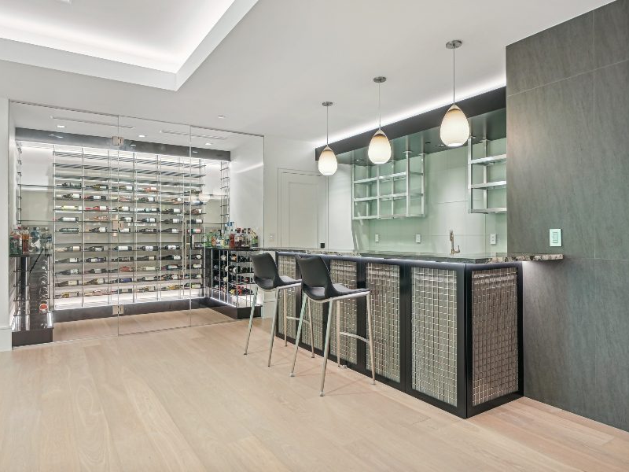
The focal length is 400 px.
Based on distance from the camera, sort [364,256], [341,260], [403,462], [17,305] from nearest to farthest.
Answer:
1. [403,462]
2. [364,256]
3. [341,260]
4. [17,305]

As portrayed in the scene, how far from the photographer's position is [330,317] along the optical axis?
121 inches

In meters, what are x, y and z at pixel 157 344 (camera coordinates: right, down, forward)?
(-1.77, 1.22, 4.52)

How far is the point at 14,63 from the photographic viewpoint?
347 centimetres

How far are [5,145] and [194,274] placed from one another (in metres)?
2.57

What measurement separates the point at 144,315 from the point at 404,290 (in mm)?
3893

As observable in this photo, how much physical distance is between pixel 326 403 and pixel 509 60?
300 centimetres

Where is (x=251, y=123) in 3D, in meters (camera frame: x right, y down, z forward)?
(-0.86, -1.54, 5.52)

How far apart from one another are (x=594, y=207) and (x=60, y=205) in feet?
17.7

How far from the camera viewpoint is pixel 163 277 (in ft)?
17.9

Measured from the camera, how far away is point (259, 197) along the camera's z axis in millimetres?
6084

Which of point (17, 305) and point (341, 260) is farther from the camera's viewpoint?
point (17, 305)

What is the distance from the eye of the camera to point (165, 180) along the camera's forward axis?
543 centimetres

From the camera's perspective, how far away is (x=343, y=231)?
6.80 m

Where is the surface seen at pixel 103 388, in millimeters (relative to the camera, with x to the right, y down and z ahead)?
(-1677, 1209, 3182)

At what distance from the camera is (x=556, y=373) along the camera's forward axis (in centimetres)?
281

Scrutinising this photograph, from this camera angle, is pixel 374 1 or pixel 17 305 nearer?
pixel 374 1

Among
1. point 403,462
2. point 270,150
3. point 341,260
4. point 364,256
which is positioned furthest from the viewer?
point 270,150

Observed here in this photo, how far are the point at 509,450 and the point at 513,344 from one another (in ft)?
2.92

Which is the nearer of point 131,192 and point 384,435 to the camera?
point 384,435

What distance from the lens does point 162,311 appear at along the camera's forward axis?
5.49m

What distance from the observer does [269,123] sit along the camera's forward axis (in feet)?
18.0

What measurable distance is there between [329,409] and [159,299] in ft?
11.6
